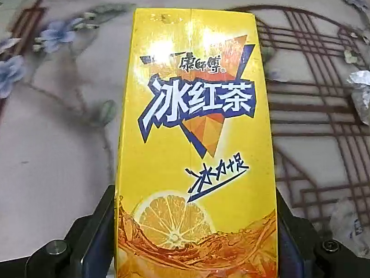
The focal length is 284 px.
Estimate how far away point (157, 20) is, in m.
0.118
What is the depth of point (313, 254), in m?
0.073
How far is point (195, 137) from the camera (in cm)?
10.1
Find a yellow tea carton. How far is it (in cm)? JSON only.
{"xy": [196, 163], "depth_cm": 9.8}
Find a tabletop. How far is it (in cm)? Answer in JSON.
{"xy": [48, 144], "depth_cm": 25.1}
